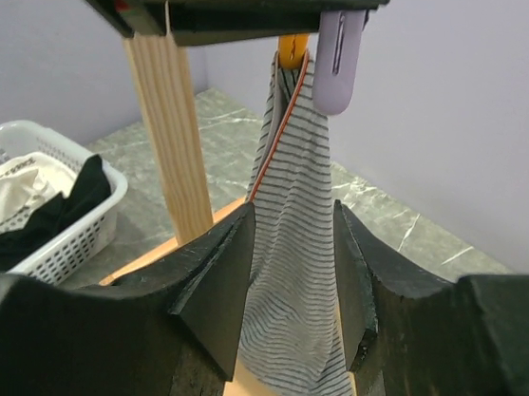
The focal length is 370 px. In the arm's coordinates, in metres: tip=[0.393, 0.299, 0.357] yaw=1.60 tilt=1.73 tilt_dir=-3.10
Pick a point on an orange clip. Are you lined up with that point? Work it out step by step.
Orange clip: pixel (293, 46)
Spot straight below the gripper: below the image
Error right in the image ≈ -0.003 m
Error up in the image ≈ 0.098 m
Image right, in the arm's axes = (cos(yaw), sin(yaw)) = (cos(1.60), sin(1.60)) = (-0.029, 1.000)
Image up, in the arm's axes = (-sin(yaw), cos(yaw)) = (-1.000, -0.029)
Move = error right × image right + error up × image up = -0.003 × (-0.029, 1.000) + 0.098 × (-1.000, -0.029) = (-0.098, -0.006) m
Goal = tip + move = (0.393, 0.299) + (-0.098, -0.006) = (0.295, 0.293) m
Length of the move = √((-0.098)² + (-0.006)²) = 0.098 m
Lined up (within 0.02 m)? 0.098 ≥ 0.02, so no
